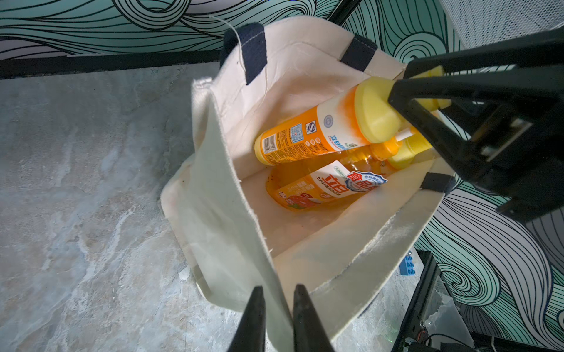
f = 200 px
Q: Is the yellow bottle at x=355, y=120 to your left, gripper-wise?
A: nope
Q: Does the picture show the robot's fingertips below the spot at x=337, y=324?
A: nope
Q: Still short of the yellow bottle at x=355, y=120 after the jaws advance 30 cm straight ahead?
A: nope
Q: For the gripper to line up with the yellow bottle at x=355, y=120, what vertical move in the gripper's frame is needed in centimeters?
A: 5.3 cm up
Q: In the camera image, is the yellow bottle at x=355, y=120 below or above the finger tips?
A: above
